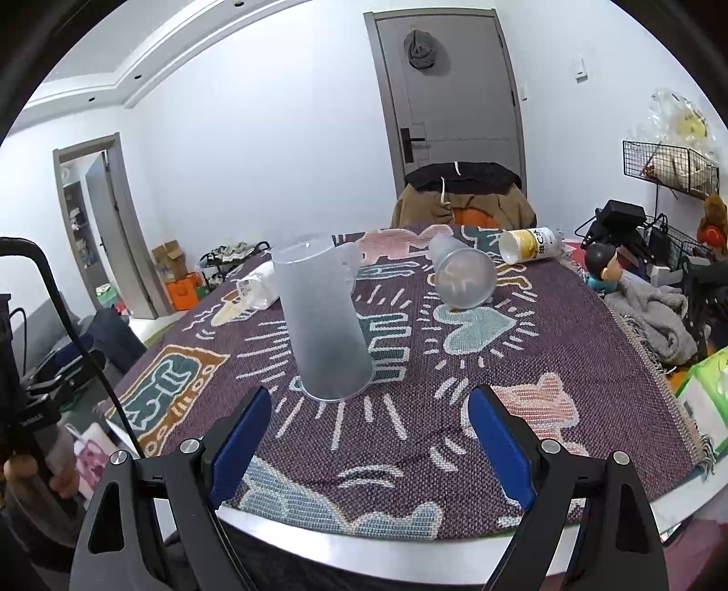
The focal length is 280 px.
1. Tell me which of the yellow can seen at x=530, y=246 and the surface at x=193, y=513 is more distant from the lens.
the yellow can seen at x=530, y=246
2. What's the range from the camera to the frosted cup seen at x=323, y=328?
24.3 centimeters
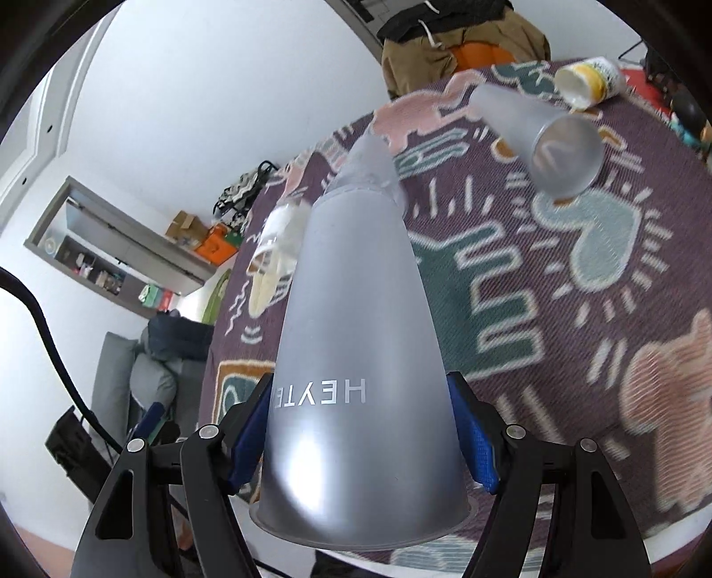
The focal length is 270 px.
3. Tell me which of the patterned blanket seen at x=556, y=311 and the surface at x=198, y=97 is more distant from the lens.
the surface at x=198, y=97
4. What's the range from the camera to the surface at x=416, y=190?
30.2 centimeters
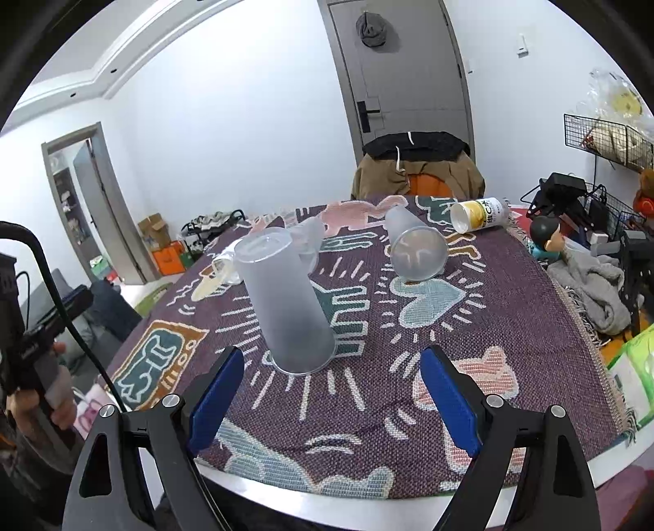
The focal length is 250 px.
5. Tell me which of the surface at x=200, y=172 and the patterned tablecloth seen at x=367, y=400 is more distant from the lens.
the surface at x=200, y=172
6. What's the range from the camera to the yellow-and-white can seen at x=480, y=214?
41.6 centimeters
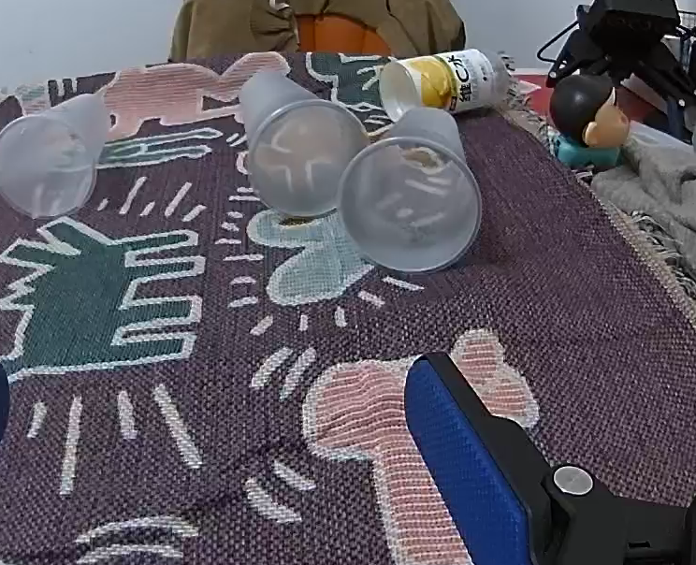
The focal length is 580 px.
7. Tell me which of the yellow-labelled bottle seen at x=450, y=83 and the surface at x=611, y=523 is more distant from the lens.
the yellow-labelled bottle seen at x=450, y=83
8. What's the range from the camera to the surface at x=505, y=497?
8.0 centimeters
